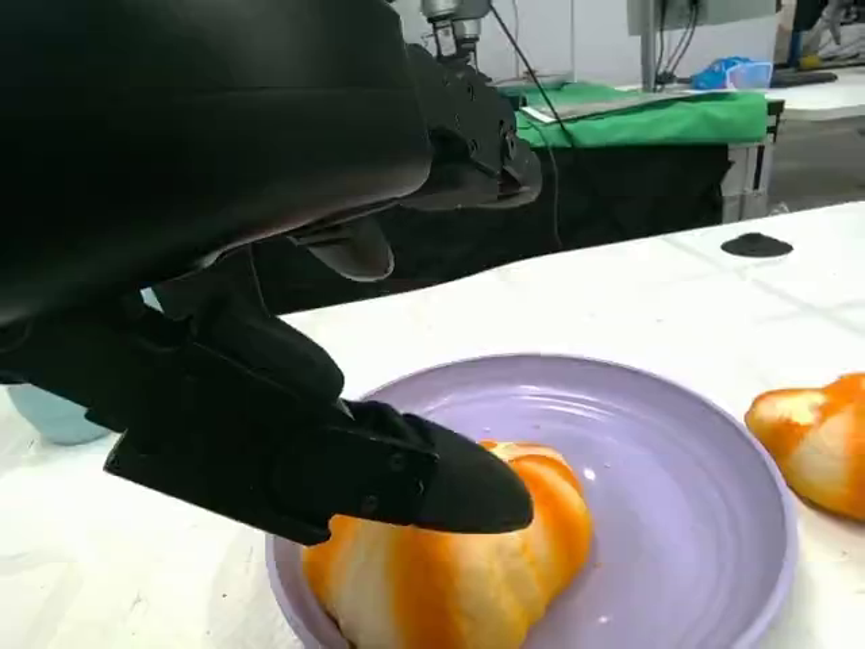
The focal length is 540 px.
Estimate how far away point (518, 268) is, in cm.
52.4
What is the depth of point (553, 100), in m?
1.087
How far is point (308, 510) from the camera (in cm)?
9.7
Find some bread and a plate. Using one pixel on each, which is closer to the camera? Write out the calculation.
Bread: at (458, 567), depth ~ 15.3 cm
Plate: at (675, 448), depth ~ 24.0 cm
Comparison: 15.3 < 24.0
Answer: bread
